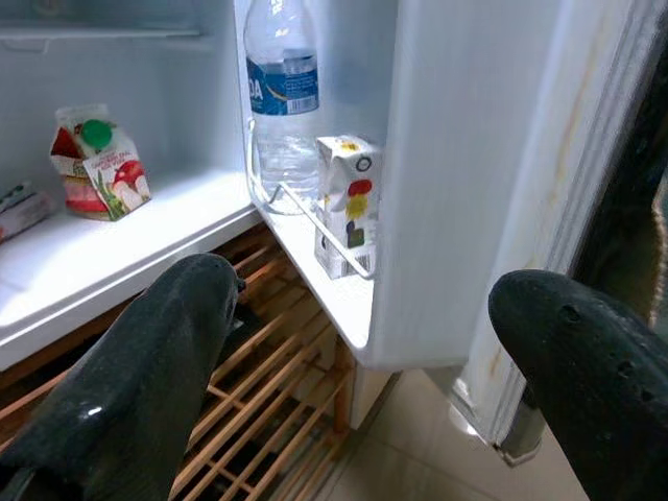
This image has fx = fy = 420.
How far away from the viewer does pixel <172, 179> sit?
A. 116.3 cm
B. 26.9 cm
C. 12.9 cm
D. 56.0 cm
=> D
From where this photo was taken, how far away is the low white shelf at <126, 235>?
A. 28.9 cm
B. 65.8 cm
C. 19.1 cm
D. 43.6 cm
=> D
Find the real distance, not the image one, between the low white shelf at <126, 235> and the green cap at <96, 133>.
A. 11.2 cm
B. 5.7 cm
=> A
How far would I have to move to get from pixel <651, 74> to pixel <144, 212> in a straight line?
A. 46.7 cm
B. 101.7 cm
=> A
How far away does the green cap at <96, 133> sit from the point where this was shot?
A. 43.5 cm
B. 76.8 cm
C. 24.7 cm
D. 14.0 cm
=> A
